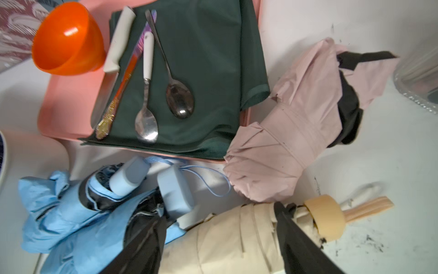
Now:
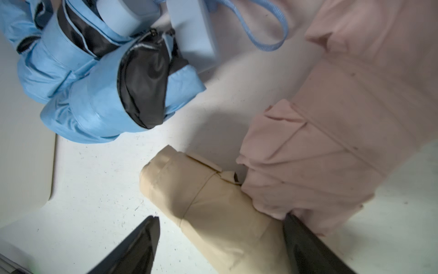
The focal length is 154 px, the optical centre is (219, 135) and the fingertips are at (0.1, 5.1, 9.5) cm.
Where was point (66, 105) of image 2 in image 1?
[70, 259]
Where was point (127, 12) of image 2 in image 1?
[128, 184]
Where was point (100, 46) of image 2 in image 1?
[106, 204]
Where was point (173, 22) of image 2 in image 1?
[161, 192]
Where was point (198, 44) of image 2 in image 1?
[178, 205]
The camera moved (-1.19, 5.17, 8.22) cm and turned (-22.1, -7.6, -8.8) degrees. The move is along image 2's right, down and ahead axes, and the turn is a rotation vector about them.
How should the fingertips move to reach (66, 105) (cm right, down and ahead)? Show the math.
Same point in image 1: (70, 259)
Lens distortion: small, but non-square pixels can throw off triangulation
Depth by eye ≈ 13.9 cm
Right of the camera ≈ -13.9 cm
Down from the camera ≈ -2.5 cm
From the fingertips = (right, down, depth) - fingertips = (-13.9, -2.5, 13.9) - (0.1, 5.1, 9.5) = (-14.0, -7.6, 4.4) cm
Between the fingers? no
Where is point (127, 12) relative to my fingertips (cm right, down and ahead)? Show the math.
Same point in image 1: (128, 184)
Lens distortion: small, but non-square pixels can throw off triangulation
Depth by eye ≈ 11.4 cm
Right of the camera ≈ -6.9 cm
Down from the camera ≈ -8.5 cm
From the fingertips = (right, down, depth) - fingertips = (-6.9, -8.5, 11.4) - (0.1, 5.1, 9.5) = (-7.0, -13.6, 1.9) cm
Between the fingers? no
